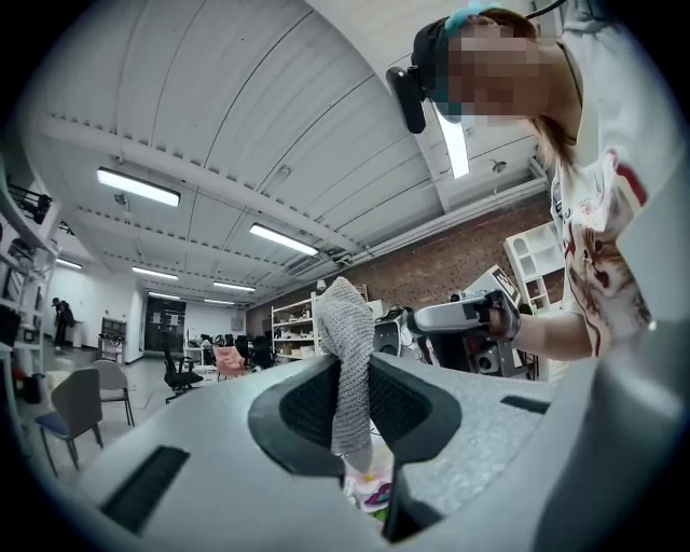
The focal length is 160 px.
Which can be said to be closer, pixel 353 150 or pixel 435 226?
pixel 353 150

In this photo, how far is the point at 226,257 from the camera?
3.257 m

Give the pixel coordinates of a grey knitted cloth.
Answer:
(348, 342)

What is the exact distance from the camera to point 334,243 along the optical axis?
3.090 meters

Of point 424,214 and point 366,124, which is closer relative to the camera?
point 366,124

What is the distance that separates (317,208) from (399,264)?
186.0cm

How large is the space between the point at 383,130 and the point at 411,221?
74.54 inches

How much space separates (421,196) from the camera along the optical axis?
7.683 ft

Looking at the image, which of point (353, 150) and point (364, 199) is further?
point (364, 199)

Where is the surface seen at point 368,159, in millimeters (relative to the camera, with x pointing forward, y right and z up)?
(1701, 252, 1356)

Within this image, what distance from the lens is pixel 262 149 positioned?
139.4cm

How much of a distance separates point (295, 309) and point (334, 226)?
2.655 metres

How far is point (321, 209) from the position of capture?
8.134 ft

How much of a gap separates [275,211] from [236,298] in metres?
4.191

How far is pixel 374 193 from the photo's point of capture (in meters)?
2.256

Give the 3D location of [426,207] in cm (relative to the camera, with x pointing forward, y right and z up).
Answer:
(259.2, 139.7, 115.0)

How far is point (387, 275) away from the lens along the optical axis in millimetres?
3253

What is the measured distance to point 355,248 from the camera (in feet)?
11.665
